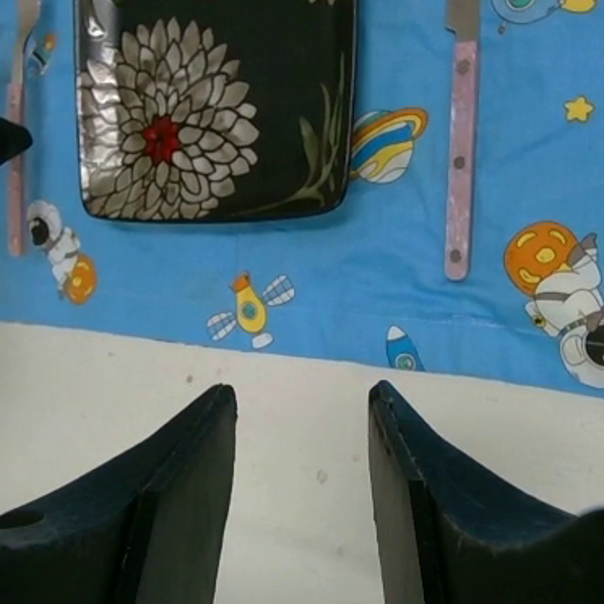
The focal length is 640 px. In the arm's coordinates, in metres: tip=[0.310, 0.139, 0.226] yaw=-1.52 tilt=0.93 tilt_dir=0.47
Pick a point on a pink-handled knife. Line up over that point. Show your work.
Pink-handled knife: at (458, 234)
Going straight down, the gripper lands at: (498, 330)
Gap right in the picture ≈ -0.019 m
Gap up in the picture ≈ 0.048 m
Picture right, in the arm's axes = (cos(yaw), sin(yaw)) = (cos(-1.52), sin(-1.52)) = (0.051, -0.999)
Picture up, in the arm's axes = (-sin(yaw), cos(yaw)) = (0.999, 0.051)
Move = gap right * picture right + gap up * picture up = -0.019 * (0.051, -0.999) + 0.048 * (0.999, 0.051) = (0.047, 0.021) m
New position = tip + move = (0.310, 0.139) + (0.047, 0.021) = (0.357, 0.160) m
Length of the move = sqrt(0.047^2 + 0.021^2) = 0.051 m
Lined up before moving (within 0.02 m)? 0.051 >= 0.02, so no
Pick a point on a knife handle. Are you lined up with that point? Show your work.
Knife handle: at (466, 54)
Going straight down, the gripper lands at: (498, 330)
Gap right in the picture ≈ -0.013 m
Gap up in the picture ≈ 0.135 m
Picture right, in the arm's axes = (cos(yaw), sin(yaw)) = (cos(-1.52), sin(-1.52)) = (0.051, -0.999)
Picture up, in the arm's axes = (-sin(yaw), cos(yaw)) = (0.999, 0.051)
Move = gap right * picture right + gap up * picture up = -0.013 * (0.051, -0.999) + 0.135 * (0.999, 0.051) = (0.134, 0.020) m
New position = tip + move = (0.310, 0.139) + (0.134, 0.020) = (0.444, 0.159) m
Length of the move = sqrt(0.134^2 + 0.020^2) = 0.135 m
Lined up (within 0.02 m)? 0.135 >= 0.02, so no
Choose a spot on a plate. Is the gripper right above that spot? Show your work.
Plate: at (216, 21)
Going straight down, the gripper lands at: (498, 330)
Gap right in the picture ≈ -0.157 m
Gap up in the picture ≈ 0.175 m
Picture right, in the arm's axes = (cos(yaw), sin(yaw)) = (cos(-1.52), sin(-1.52)) = (0.051, -0.999)
Picture up, in the arm's axes = (-sin(yaw), cos(yaw)) = (0.999, 0.051)
Move = gap right * picture right + gap up * picture up = -0.157 * (0.051, -0.999) + 0.175 * (0.999, 0.051) = (0.167, 0.166) m
New position = tip + move = (0.310, 0.139) + (0.167, 0.166) = (0.477, 0.305) m
Length of the move = sqrt(0.167^2 + 0.166^2) = 0.235 m
Lined up (within 0.02 m)? 0.235 >= 0.02, so no
